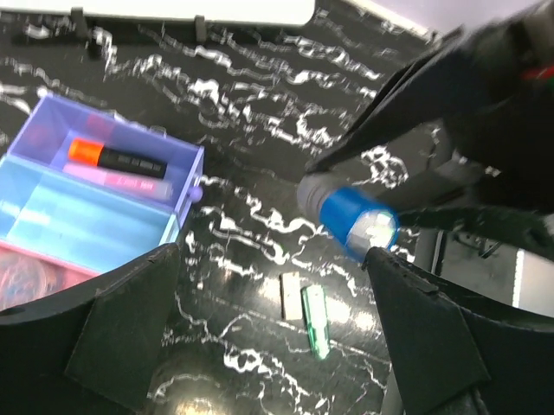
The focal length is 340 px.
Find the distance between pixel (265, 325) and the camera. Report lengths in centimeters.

About 39.8 centimetres

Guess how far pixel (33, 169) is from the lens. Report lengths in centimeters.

About 31.8 centimetres

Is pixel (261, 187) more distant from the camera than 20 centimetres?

Yes

